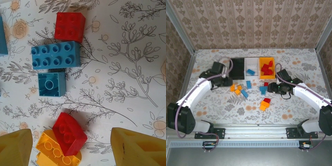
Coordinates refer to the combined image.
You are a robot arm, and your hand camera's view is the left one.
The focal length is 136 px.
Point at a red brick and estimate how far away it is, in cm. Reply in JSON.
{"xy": [69, 133], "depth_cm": 17.2}
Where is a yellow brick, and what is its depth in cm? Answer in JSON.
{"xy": [53, 152], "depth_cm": 18.8}
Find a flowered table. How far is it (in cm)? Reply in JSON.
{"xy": [131, 68], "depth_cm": 15.8}
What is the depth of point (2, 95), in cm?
24.2
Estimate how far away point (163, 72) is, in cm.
14.7
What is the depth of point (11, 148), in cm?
6.5
